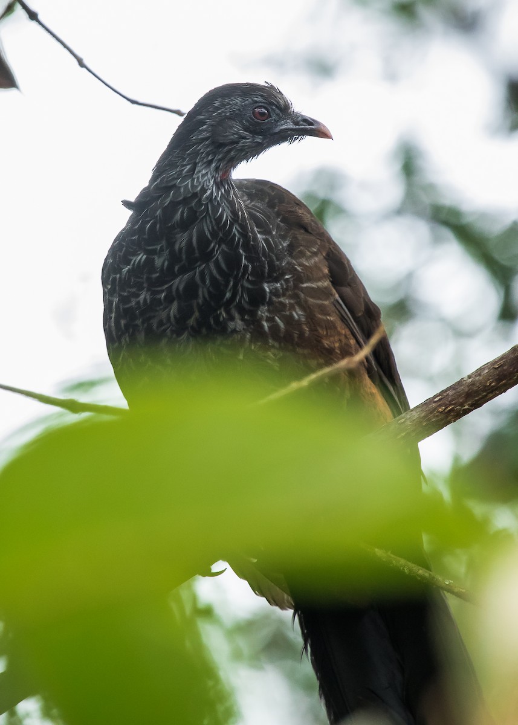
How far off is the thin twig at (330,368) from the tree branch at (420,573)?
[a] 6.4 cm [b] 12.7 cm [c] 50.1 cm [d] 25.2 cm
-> b
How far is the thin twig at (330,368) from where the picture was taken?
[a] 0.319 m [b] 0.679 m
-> b
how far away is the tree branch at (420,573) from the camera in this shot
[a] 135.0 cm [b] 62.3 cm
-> b
